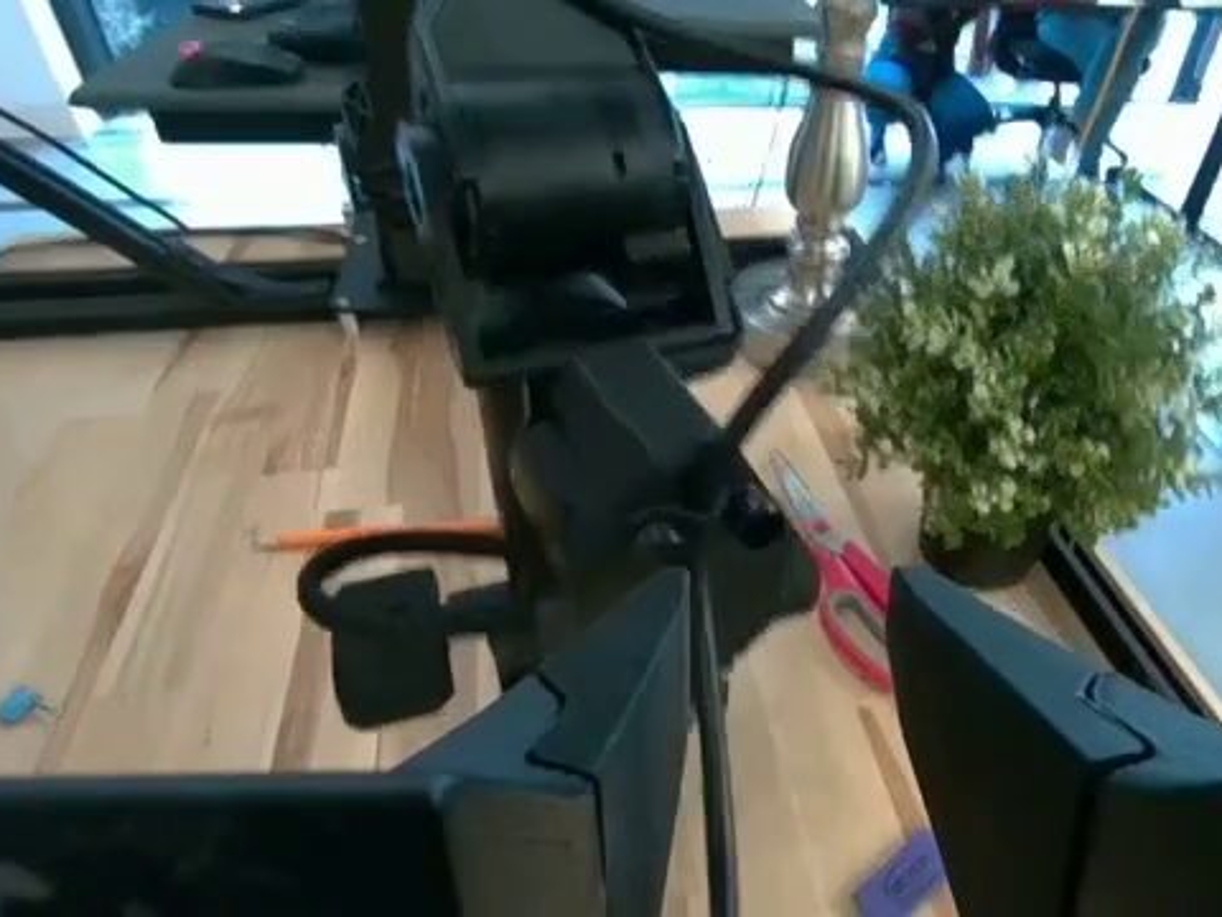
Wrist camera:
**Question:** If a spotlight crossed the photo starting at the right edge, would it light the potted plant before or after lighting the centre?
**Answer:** before

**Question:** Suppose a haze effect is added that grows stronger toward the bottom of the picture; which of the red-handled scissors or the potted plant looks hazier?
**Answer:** the red-handled scissors

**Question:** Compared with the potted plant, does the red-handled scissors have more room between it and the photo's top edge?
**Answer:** yes

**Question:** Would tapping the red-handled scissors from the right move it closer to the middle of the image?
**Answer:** yes

